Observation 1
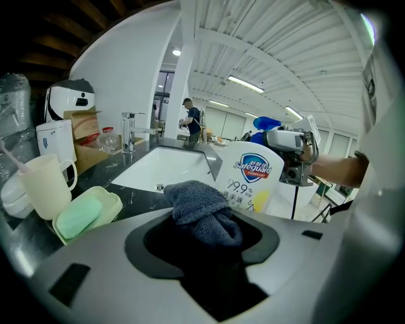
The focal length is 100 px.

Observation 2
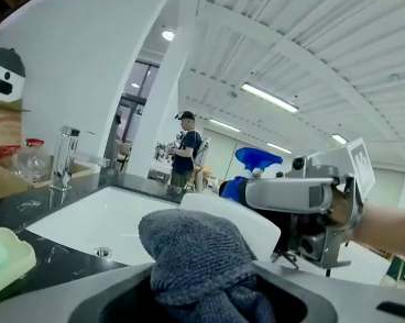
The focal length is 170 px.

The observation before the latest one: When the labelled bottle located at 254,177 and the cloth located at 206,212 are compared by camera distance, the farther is the labelled bottle.
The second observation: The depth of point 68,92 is 3 feet.
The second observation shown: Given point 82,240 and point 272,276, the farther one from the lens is point 82,240.
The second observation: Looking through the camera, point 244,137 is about 16 feet away.
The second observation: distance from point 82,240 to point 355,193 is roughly 2 feet
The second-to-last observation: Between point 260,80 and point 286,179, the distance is 12 feet.
